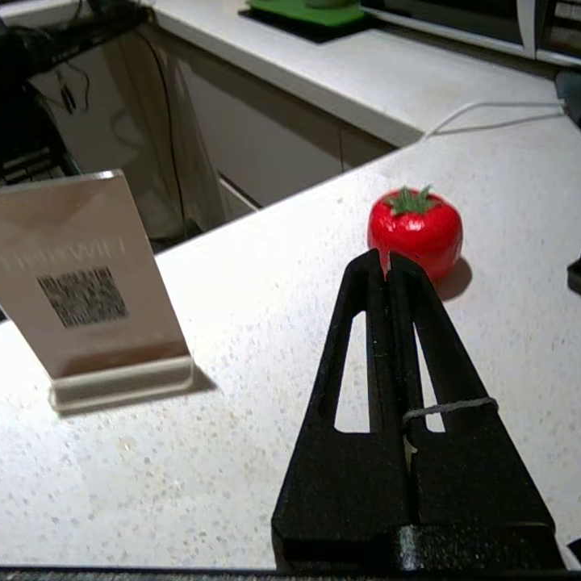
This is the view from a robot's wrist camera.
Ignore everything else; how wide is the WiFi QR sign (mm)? 43
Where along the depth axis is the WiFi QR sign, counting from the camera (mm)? 327
